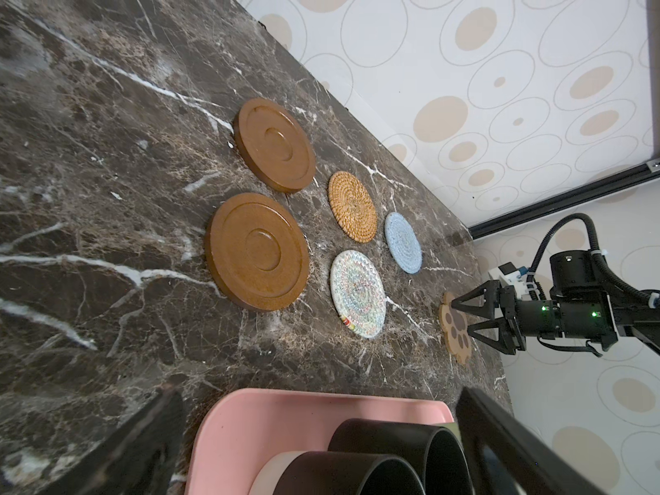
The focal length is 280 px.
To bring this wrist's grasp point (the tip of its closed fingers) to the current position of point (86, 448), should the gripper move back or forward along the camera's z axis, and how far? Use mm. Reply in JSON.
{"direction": "forward", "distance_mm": 55}

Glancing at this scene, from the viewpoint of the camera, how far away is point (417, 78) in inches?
19.82

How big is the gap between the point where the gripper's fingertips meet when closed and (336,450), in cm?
20.1

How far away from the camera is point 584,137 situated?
60.8 centimetres

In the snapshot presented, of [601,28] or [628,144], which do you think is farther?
[628,144]

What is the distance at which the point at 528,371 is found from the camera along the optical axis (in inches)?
27.83

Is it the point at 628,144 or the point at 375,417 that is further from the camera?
the point at 628,144

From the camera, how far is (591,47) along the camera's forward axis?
459 mm

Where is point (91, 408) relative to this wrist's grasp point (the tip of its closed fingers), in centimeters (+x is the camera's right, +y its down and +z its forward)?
(-13.4, 3.6, 6.1)

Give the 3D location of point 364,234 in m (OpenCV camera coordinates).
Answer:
(0.051, -0.017, 0.411)

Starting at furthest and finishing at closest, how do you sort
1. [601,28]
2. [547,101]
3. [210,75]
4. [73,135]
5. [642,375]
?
[642,375], [547,101], [601,28], [210,75], [73,135]

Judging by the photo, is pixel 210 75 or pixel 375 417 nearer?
pixel 210 75

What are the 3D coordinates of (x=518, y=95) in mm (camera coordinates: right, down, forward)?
(354, -267, 533)

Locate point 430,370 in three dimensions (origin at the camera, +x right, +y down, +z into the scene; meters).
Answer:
(0.155, 0.178, 0.436)

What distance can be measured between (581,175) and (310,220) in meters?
0.75

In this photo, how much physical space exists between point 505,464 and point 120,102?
302mm

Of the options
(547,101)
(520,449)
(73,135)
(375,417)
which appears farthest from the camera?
(547,101)

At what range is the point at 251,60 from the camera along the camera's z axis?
0.35 m

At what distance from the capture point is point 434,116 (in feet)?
1.86

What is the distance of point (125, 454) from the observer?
0.07 m

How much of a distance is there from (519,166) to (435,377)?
0.53m

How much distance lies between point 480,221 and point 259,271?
829 mm

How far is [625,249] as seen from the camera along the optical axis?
662mm

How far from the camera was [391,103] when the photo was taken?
543mm

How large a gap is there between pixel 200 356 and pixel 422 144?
59.8 centimetres

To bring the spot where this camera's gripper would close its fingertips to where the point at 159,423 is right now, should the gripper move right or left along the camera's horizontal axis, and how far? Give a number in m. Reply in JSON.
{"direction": "left", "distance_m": 0.046}

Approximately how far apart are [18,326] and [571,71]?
0.75 meters
